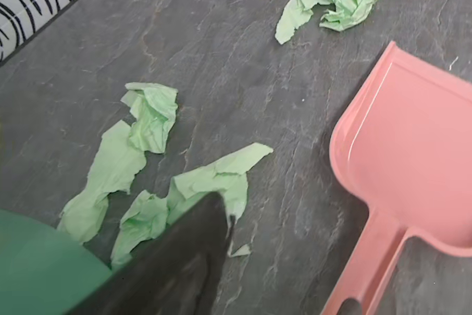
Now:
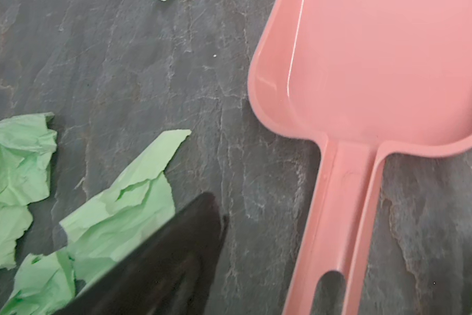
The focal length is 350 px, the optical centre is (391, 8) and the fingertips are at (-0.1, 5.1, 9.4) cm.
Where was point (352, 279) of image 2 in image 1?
[369, 311]
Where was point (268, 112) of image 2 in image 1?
[337, 164]
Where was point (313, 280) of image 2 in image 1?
[340, 299]
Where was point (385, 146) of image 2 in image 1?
[412, 229]
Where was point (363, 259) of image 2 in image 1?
[377, 301]
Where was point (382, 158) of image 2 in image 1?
[408, 236]
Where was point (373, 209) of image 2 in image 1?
[392, 269]
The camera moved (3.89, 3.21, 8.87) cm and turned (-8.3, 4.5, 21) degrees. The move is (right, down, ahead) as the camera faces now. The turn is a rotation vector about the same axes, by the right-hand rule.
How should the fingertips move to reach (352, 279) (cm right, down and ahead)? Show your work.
Match in image 1: (369, 311)
Lens distortion: small, but non-square pixels can throw off triangulation
Depth: about 13.8 cm
Right of the camera: about -1.5 cm
Down from the camera: about 10.0 cm
Offset = (right, down, depth) - fingertips = (-1.5, 10.0, 13.8) - (-0.1, 5.1, 9.4) = (-1.4, 4.9, 4.4) cm
Between the fingers? no
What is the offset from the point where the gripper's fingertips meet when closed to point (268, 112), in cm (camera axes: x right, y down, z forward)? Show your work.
Match in image 1: (337, 164)
Lens distortion: small
With the camera's turn undone = (337, 164) rotated by (8.3, -4.5, -21) degrees = (361, 122)
Parallax in x = 361 - 268 = 93 px
Pixels from centre = 361 - 391 = -30 px
Depth = (focal length * move right - pixels from centre * move ahead) / parallax = (350 * 3.89 - (-30) * 8.87) / 93 = (1361.5 - (-266.1)) / 93 = 1627.6 / 93 = 17.5 cm
Right of the camera: about -6.2 cm
Down from the camera: about 4.9 cm
Offset = (right, down, depth) - fingertips = (-6.2, 4.9, 17.5) - (-0.1, 5.1, 9.4) = (-6.1, -0.2, 8.1) cm
Between the fingers? no
